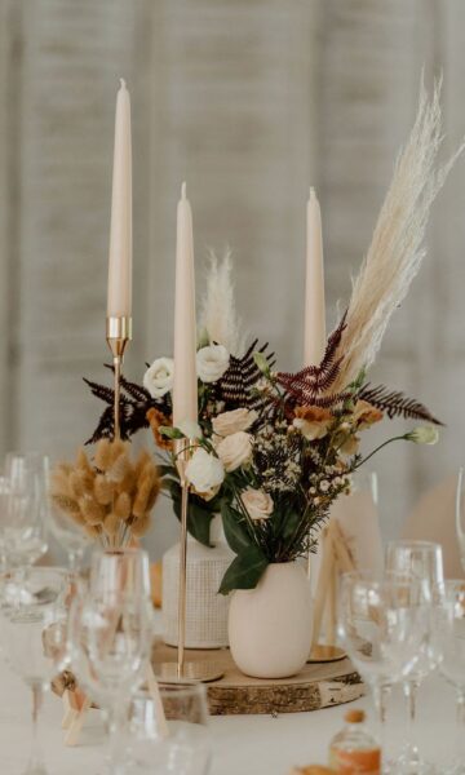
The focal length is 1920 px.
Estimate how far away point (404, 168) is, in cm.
194.1
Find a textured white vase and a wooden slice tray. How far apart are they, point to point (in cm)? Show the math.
Textured white vase: pixel (198, 592), depth: about 213.2 cm
Wooden slice tray: pixel (271, 691), depth: about 196.6 cm
Difference across the image: about 11.5 cm
Depth difference = 213.2 - 196.6 = 16.6 cm
Distance = sqrt(difference across the image^2 + depth difference^2) = sqrt(11.5^2 + 16.6^2) = 20.2 cm
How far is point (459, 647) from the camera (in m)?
1.727
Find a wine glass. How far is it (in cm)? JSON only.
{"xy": [428, 651], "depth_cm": 168.5}
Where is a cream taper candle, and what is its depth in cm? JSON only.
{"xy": [184, 320], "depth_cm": 196.2}
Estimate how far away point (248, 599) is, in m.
2.011
